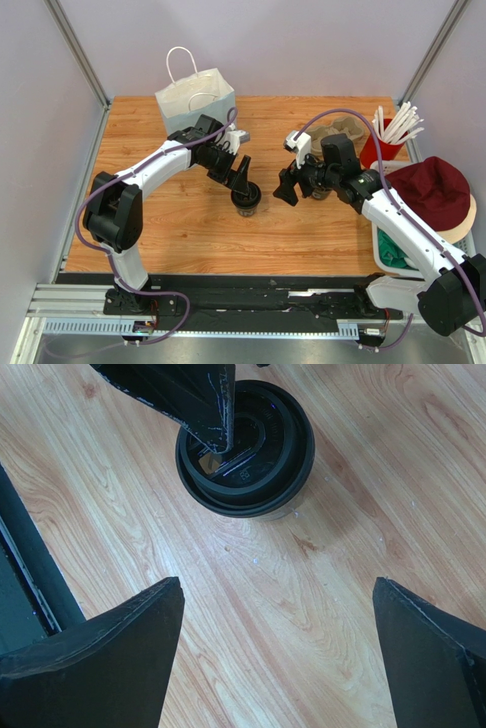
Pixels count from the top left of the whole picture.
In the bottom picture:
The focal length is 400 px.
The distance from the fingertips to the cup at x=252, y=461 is 11.1 centimetres.
